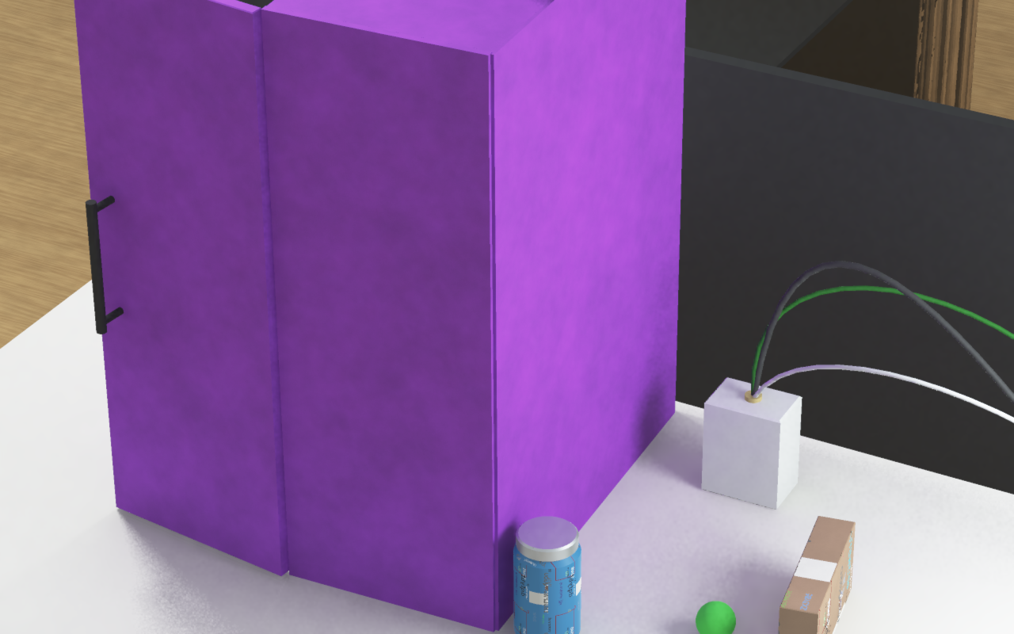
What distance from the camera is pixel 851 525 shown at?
3.091m

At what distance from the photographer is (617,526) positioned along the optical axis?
127.42 inches

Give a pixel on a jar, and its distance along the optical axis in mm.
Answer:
(547,577), 3003 mm

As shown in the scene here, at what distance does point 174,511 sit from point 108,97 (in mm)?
466

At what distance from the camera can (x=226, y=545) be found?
3.187 metres

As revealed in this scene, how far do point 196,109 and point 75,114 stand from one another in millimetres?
2712

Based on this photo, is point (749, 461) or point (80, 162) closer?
point (749, 461)

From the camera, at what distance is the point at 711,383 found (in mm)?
3741

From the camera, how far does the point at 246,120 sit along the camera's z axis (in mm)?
2903

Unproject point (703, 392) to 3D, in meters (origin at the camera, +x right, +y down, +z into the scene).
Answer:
(0.237, 0.092, 3.754)

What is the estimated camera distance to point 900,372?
11.809ft

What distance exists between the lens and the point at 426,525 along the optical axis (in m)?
3.050

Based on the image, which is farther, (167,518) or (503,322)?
(167,518)

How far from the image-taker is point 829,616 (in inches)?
119.12

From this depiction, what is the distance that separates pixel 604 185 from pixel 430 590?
0.439 metres

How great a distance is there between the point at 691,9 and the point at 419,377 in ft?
4.808

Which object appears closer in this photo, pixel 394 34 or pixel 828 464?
pixel 394 34

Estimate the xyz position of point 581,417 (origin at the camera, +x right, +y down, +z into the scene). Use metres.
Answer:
(0.075, 0.102, 3.161)
